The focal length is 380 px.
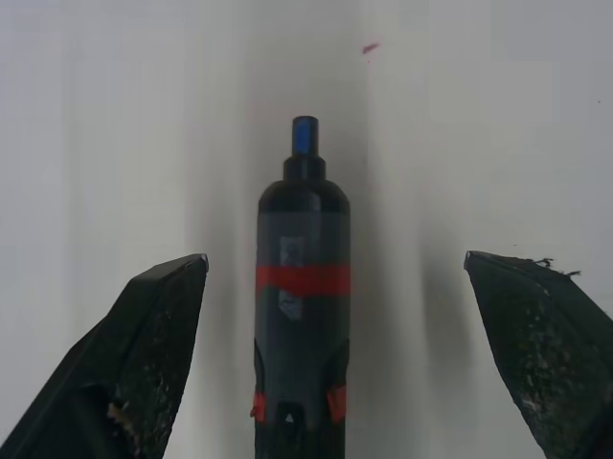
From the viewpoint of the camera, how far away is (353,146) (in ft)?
0.501

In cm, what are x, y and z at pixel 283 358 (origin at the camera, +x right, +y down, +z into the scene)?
(-0.7, 3.9, 11.5)

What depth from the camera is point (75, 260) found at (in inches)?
7.00

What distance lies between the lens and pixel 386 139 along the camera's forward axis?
15.0cm

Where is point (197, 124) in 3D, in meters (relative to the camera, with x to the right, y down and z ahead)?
(-0.048, -0.048, 0.168)

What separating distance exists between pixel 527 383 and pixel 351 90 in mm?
122

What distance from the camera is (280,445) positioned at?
113 mm

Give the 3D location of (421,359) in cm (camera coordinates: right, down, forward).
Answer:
(4.3, 4.7, 13.9)

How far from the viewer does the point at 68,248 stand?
179 millimetres

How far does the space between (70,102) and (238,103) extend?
0.090 meters

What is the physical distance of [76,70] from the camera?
186 mm

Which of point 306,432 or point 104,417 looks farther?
point 306,432

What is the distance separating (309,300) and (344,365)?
0.025 metres

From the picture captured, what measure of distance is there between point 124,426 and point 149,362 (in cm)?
1.1

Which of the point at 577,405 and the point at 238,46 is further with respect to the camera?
the point at 238,46

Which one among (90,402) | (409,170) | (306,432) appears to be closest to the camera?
(90,402)

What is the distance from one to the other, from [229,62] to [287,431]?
5.87 inches

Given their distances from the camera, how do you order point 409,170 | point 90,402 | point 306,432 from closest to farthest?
1. point 90,402
2. point 306,432
3. point 409,170

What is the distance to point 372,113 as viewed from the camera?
15.2 centimetres

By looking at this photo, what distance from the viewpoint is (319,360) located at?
0.376 feet

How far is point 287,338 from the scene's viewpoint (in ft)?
0.377
